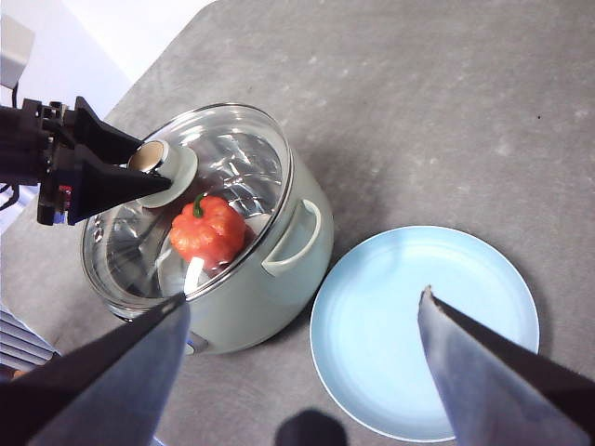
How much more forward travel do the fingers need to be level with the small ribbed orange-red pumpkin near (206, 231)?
About 11.0 in.
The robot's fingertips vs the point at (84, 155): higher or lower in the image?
Lower.
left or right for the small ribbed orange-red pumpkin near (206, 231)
Left.
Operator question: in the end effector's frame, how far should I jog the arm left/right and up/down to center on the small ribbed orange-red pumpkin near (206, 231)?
3.9 in to the left and 3.6 in down.
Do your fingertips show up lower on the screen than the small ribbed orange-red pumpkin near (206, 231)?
Yes.
